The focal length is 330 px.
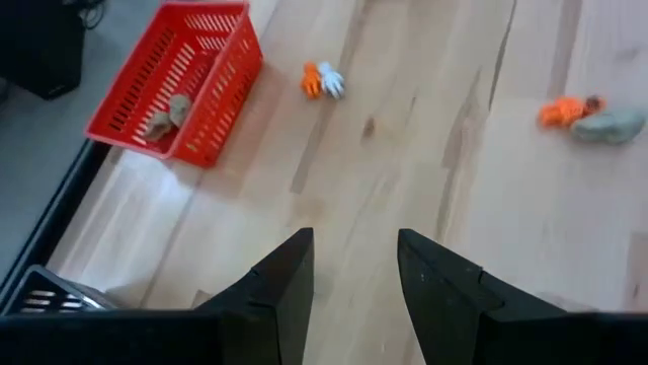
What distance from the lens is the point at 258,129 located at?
29.9 cm

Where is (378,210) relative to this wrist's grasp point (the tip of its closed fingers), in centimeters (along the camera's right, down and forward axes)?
(2.7, -0.1, 12.7)

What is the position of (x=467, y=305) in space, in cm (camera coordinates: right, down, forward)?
(2.7, 2.3, 6.4)

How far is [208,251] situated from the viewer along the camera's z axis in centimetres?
27.1

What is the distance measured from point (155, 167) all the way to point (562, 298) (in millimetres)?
346

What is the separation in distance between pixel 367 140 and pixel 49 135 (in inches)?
92.79

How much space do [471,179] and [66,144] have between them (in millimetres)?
2244

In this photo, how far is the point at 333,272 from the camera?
23.2 cm

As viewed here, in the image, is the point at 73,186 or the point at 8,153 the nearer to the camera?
the point at 73,186

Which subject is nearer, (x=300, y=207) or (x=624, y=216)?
(x=624, y=216)

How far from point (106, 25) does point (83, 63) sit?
0.981 ft

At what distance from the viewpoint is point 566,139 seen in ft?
0.699

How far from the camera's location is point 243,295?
0.063 meters

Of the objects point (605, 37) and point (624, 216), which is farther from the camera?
point (605, 37)

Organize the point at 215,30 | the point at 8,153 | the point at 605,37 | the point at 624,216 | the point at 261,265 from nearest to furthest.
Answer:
1. the point at 261,265
2. the point at 624,216
3. the point at 605,37
4. the point at 215,30
5. the point at 8,153

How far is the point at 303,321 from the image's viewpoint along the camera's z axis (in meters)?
0.083

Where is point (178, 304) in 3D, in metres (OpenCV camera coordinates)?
(-0.119, 0.096, 0.262)

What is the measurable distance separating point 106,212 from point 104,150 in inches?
2.90

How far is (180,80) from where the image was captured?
0.348m

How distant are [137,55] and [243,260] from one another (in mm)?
222

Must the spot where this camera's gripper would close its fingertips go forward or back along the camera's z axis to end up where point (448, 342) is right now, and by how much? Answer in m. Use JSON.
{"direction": "back", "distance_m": 0.038}

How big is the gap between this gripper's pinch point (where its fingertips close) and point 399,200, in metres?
0.132

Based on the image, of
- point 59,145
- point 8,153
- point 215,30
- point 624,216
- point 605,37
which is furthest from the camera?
point 8,153

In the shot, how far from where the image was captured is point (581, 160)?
206 mm

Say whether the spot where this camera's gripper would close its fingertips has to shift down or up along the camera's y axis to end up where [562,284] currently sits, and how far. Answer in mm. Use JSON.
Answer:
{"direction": "down", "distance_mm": 38}

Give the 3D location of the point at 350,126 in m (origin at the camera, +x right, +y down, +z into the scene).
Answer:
(0.020, -0.048, 0.269)

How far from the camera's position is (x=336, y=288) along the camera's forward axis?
22.7 cm
